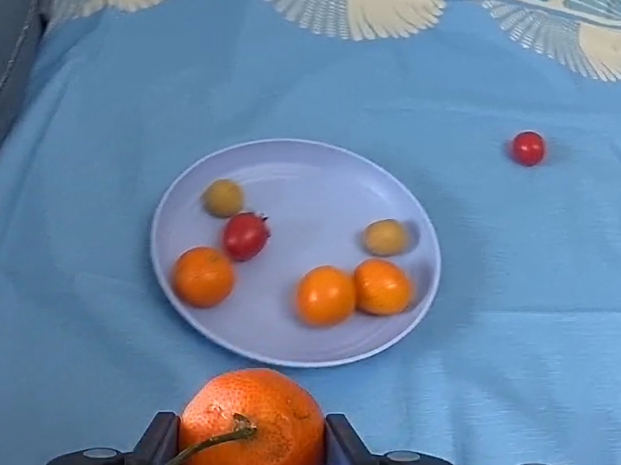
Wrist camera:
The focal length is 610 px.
I want to know how far the pale blue plate at 315,192 is from the red tomato at 246,233. Reply in plain English.

They're about 79 mm apart.

closer to camera: the stem or the red tomato at 246,233? Reply in plain English.

That would be the stem.

How wide should I open the fingers to get around the pale blue plate? Reply in plain English.

Just about 196 mm.

